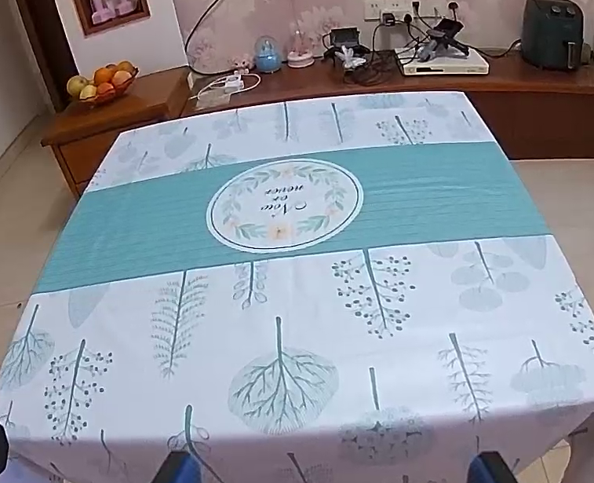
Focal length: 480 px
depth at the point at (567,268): 46.5 cm.
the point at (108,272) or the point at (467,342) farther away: The point at (108,272).
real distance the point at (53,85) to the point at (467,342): 353.5 cm.
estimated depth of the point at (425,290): 46.9 cm.
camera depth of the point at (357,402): 38.4 cm.
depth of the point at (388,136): 72.4 cm.
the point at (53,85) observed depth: 308.0 cm.
